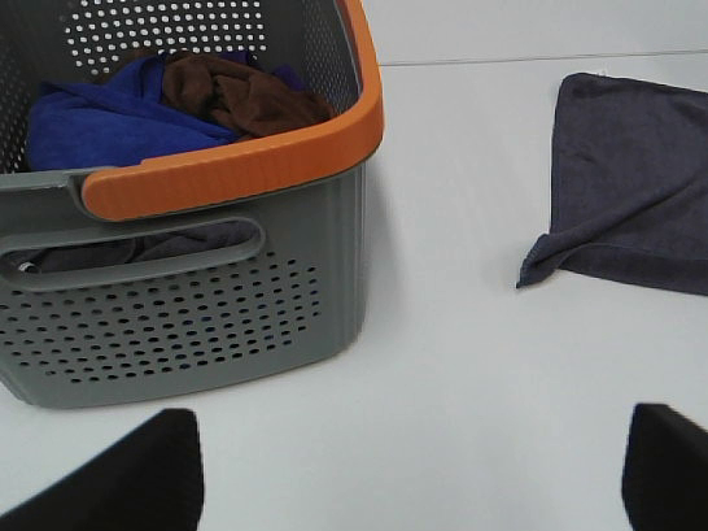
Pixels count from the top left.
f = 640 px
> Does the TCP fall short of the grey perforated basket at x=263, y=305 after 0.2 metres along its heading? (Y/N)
Y
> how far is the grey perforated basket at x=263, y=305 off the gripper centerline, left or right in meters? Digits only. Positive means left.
0.082
